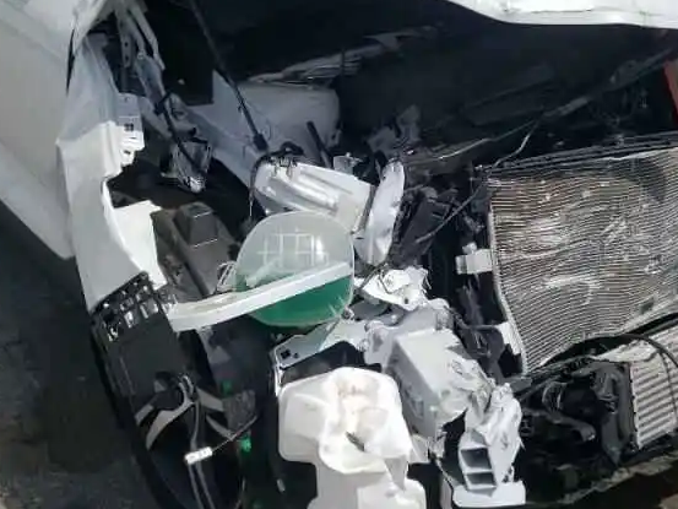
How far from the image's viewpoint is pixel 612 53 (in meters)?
3.14

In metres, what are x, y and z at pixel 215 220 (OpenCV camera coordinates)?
(-0.27, -0.08, 2.81)

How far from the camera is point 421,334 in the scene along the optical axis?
8.56 ft

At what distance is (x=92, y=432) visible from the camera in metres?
3.66

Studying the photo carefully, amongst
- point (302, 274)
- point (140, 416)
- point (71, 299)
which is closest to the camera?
point (302, 274)

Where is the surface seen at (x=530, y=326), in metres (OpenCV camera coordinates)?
(0.42, 0.16, 2.79)

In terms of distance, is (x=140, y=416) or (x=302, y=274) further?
(x=140, y=416)

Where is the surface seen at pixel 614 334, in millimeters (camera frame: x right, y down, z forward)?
(632, 180, 2926)

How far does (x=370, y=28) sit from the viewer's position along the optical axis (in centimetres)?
330

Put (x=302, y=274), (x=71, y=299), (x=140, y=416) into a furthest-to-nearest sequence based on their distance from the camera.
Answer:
(x=71, y=299)
(x=140, y=416)
(x=302, y=274)

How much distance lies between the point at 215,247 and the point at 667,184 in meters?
1.09

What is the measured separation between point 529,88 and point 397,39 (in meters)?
0.39

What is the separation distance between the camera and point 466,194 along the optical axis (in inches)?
111

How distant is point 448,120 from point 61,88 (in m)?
1.02

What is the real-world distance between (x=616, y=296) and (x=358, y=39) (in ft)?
3.04

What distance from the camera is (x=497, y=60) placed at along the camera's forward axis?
3169mm

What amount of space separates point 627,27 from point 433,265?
2.85 feet

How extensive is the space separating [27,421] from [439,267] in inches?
58.6

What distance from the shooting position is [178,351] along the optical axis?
8.65ft

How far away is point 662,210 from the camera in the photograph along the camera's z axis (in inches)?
118

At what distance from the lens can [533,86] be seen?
3.07 metres

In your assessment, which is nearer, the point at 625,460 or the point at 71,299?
the point at 625,460
